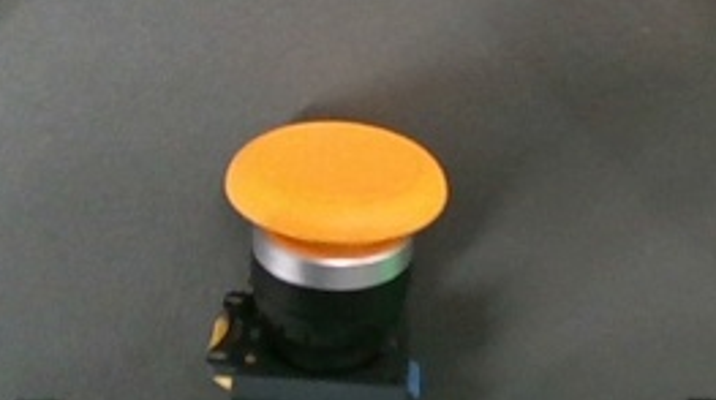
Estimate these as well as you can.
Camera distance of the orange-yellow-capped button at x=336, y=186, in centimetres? 18.3 cm.
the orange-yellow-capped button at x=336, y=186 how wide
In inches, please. About 1.5 in.
